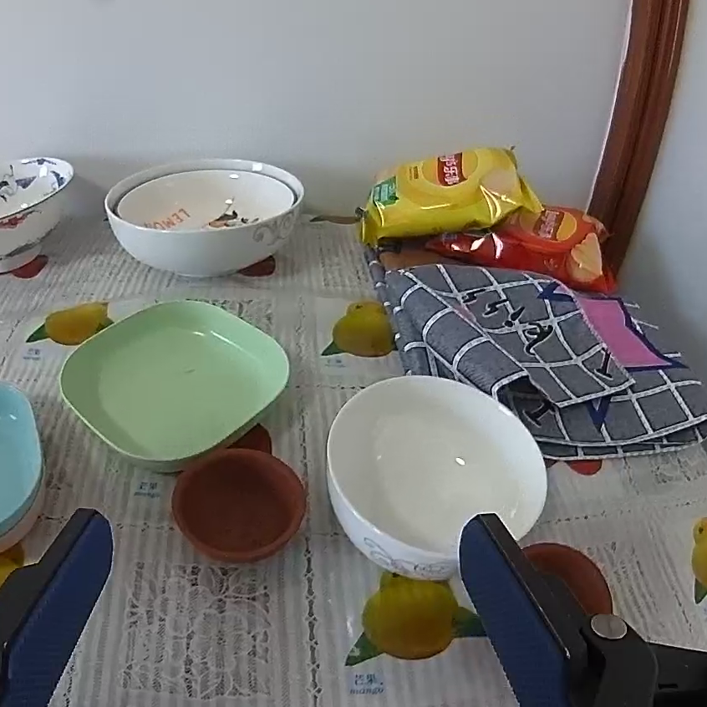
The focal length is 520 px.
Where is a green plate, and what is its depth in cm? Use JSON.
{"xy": [171, 382], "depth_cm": 37.4}
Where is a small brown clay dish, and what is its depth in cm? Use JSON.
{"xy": [241, 503], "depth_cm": 29.2}
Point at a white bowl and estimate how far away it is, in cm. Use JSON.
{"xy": [422, 454], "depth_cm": 30.1}
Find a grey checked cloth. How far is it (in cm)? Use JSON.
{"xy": [575, 363], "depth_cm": 37.0}
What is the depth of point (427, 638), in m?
0.242
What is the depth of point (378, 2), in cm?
45.0
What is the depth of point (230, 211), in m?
0.550
